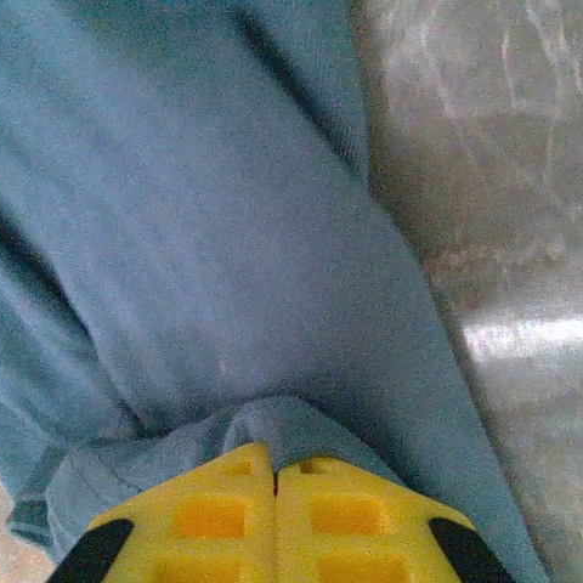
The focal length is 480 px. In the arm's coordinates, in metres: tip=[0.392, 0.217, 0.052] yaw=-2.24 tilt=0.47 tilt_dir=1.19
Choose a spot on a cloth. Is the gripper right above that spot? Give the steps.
Cloth: at (142, 248)
Where the gripper would land: (307, 417)
Error right in the picture: about -0.048 m
Error up in the picture: about 0.026 m
Picture right, in the arm's axes = (cos(yaw), sin(yaw)) = (cos(-2.24), sin(-2.24)) = (-0.620, -0.784)
Picture up, in the arm's axes = (-sin(yaw), cos(yaw)) = (0.784, -0.620)
Move = error right * picture right + error up * picture up = -0.048 * (-0.620, -0.784) + 0.026 * (0.784, -0.620) = (0.050, 0.022) m
New position = tip + move = (0.392, 0.217) + (0.050, 0.022) = (0.442, 0.239) m
Distance to move = sqrt(0.050^2 + 0.022^2) = 0.055 m
Lined up (within 0.02 m)? 0.055 >= 0.02, so no
